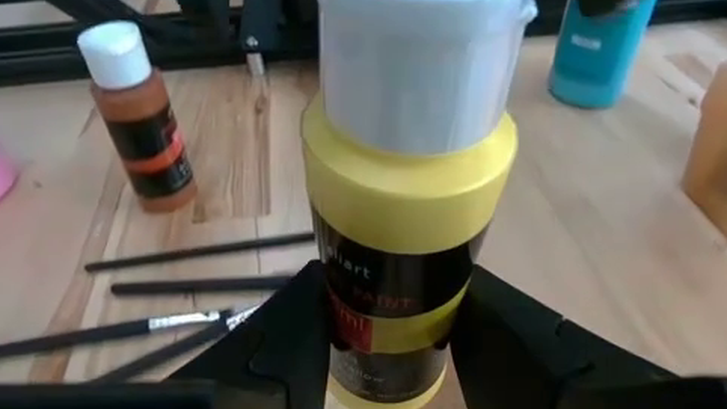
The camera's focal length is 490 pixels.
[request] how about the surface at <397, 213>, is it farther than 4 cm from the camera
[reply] Yes
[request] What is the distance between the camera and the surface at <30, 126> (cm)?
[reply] 33.9 cm
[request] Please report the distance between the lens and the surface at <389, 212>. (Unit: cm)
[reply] 6.7 cm
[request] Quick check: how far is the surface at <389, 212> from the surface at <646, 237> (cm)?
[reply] 23.7 cm
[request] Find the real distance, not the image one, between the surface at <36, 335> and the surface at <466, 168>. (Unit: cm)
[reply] 23.1 cm
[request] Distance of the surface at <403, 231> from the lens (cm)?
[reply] 6.9 cm
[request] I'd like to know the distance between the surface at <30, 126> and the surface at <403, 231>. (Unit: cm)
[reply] 36.9 cm
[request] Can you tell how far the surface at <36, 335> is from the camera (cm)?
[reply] 21.7 cm
